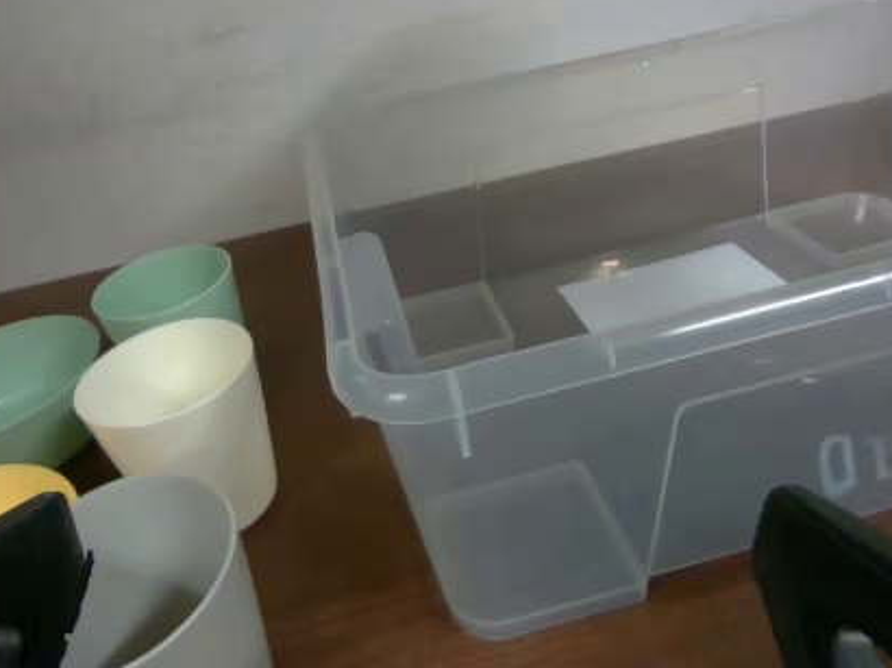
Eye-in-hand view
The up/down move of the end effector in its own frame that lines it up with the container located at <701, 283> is 4.8 inches down.
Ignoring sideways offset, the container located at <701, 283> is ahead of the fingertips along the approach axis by 12.6 inches.
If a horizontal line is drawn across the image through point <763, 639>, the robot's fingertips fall above it.
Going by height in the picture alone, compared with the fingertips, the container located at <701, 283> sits higher.
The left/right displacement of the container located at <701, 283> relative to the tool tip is 6.7 inches right.
